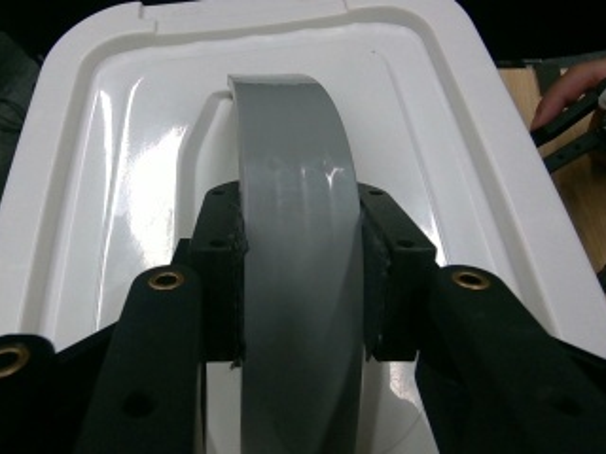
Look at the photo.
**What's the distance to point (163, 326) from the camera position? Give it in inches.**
~2.4 inches

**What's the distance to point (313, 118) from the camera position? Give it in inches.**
~4.6 inches

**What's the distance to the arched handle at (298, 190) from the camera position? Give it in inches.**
~4.0 inches

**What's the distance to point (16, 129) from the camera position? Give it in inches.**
~58.0 inches

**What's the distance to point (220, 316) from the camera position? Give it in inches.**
~3.2 inches

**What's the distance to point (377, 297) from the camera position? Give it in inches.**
~3.4 inches

